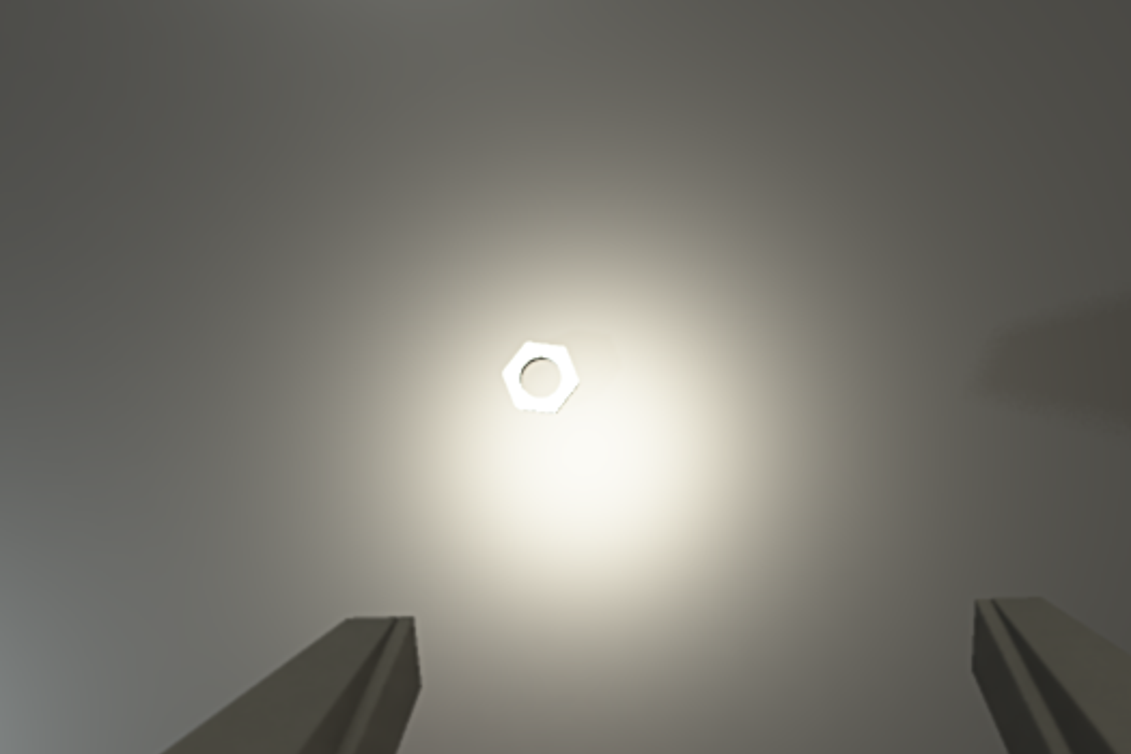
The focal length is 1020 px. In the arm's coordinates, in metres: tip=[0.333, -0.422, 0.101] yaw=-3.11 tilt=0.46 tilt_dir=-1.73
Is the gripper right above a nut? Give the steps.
Nut: pixel (533, 356)
Going straight down, the gripper lands at: (656, 574)
Gap right in the picture ~ -0.024 m
Gap up in the picture ~ 0.044 m
Picture right, in the arm's axes = (cos(yaw), sin(yaw)) = (cos(-3.11), sin(-3.11)) = (-1.000, -0.032)
Picture up, in the arm's axes = (-sin(yaw), cos(yaw)) = (0.032, -1.000)
Move = gap right * picture right + gap up * picture up = -0.024 * (-1.000, -0.032) + 0.044 * (0.032, -1.000) = (0.025, -0.043) m
Goal = tip + move = (0.333, -0.422) + (0.025, -0.043) = (0.358, -0.465) m
Distance to move = sqrt(0.025**2 + (-0.043)**2) = 0.050 m
Lined up (within 0.02 m)? 0.050 >= 0.02, so no
